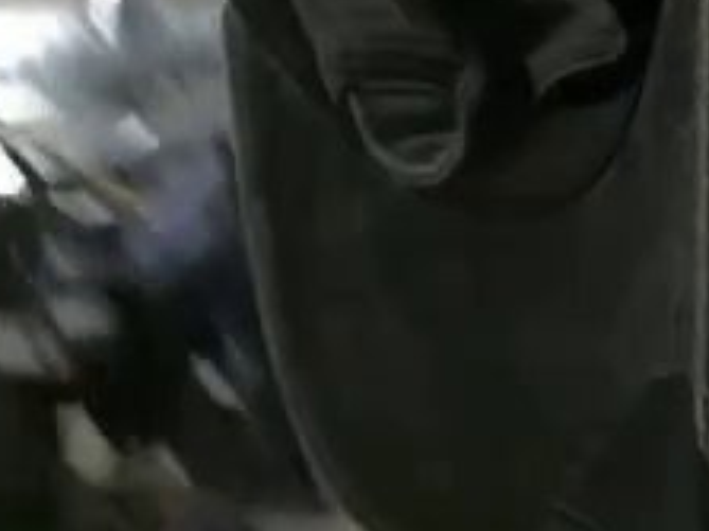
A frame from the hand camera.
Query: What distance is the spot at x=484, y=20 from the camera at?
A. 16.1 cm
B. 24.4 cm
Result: A.
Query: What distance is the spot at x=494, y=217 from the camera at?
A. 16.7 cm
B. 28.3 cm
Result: A.
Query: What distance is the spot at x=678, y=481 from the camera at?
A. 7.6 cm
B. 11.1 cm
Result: A.
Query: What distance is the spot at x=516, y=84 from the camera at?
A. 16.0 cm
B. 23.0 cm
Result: A.
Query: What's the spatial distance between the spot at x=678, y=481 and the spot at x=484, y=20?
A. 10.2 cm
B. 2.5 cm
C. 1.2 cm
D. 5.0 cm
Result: A.
